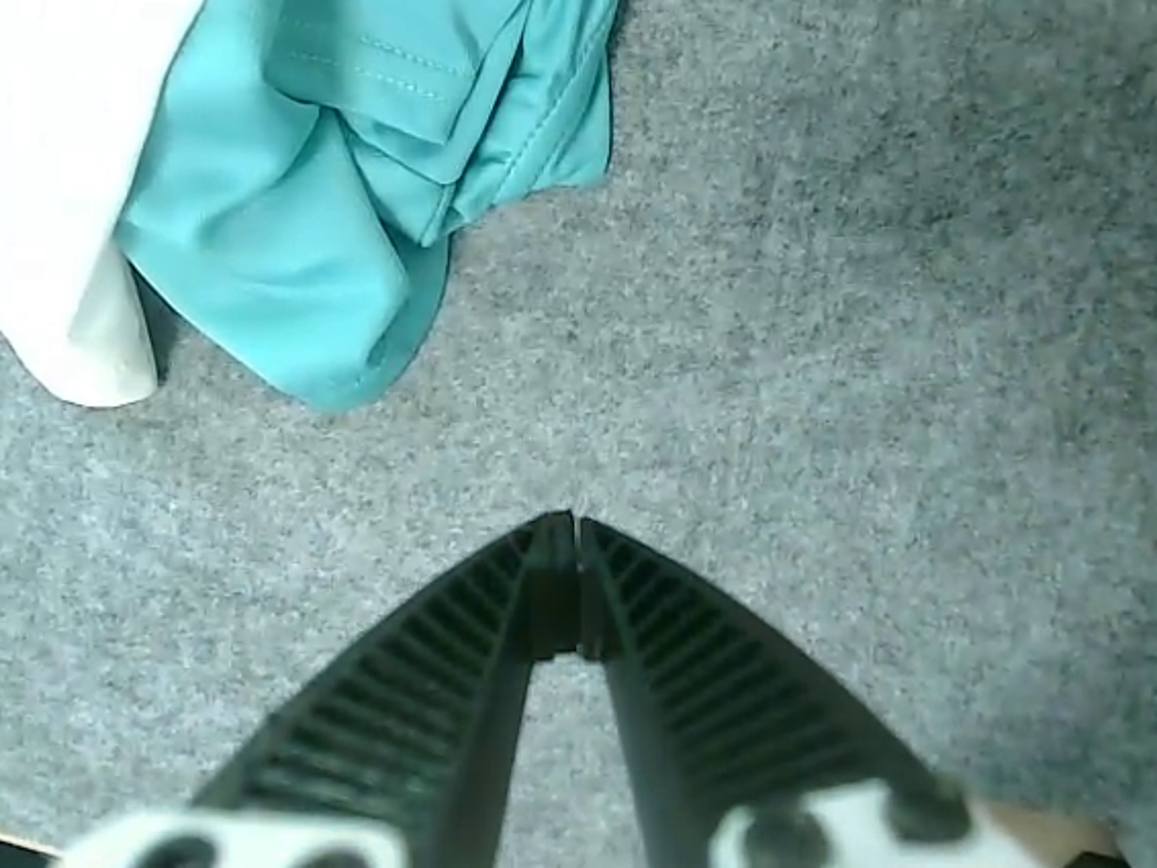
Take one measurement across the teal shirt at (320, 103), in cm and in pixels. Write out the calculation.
Physical span ~ 9.1 cm
Edges: (176, 55), (566, 185)
Span in pixels = sqrt((566 - 176)**2 + (185 - 55)**2) = 411 px
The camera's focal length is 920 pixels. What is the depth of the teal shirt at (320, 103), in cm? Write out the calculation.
Depth = focal length * physical span / span in pixels = 920 * 9.1 / 411 = 20.4 cm
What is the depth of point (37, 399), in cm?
26.7
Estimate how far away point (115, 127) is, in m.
0.194
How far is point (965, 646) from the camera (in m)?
0.244
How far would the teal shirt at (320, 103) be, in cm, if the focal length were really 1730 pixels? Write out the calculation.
Depth = focal length * physical span / span in pixels = 1730 * 9.1 / 411 = 38.3 cm
